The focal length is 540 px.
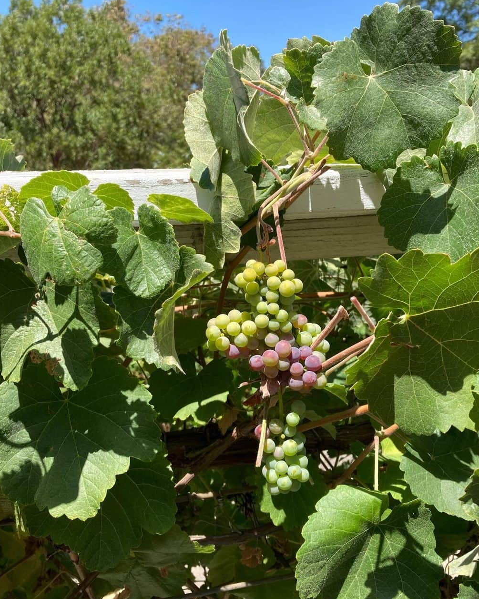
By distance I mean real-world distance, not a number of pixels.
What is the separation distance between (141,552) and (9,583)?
35cm

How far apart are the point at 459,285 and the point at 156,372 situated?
1.71 ft

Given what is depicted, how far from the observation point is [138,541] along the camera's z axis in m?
0.77

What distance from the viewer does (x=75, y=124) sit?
10616mm

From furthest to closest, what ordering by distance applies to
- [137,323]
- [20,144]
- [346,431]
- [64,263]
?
1. [20,144]
2. [346,431]
3. [137,323]
4. [64,263]

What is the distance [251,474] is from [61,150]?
34.8 feet

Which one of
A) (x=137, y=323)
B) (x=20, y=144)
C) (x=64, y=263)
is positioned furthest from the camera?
(x=20, y=144)

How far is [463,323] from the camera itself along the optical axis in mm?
686

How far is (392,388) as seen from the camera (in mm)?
705

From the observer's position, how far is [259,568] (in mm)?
1025

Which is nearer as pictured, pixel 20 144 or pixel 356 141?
pixel 356 141

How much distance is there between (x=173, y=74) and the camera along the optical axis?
47.4 ft

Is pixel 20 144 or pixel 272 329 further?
pixel 20 144

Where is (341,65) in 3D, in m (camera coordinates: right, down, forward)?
(0.13, -0.30, 0.70)

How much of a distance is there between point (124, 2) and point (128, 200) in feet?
56.8

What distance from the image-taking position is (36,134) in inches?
404

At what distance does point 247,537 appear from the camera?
3.10ft

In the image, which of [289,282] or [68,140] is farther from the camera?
[68,140]

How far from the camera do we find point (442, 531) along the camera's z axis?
2.89ft

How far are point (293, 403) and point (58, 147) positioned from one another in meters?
10.6

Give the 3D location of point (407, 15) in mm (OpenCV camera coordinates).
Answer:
(212, -358, 685)

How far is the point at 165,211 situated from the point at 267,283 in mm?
181

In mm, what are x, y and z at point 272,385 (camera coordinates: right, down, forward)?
(41, 107, 674)
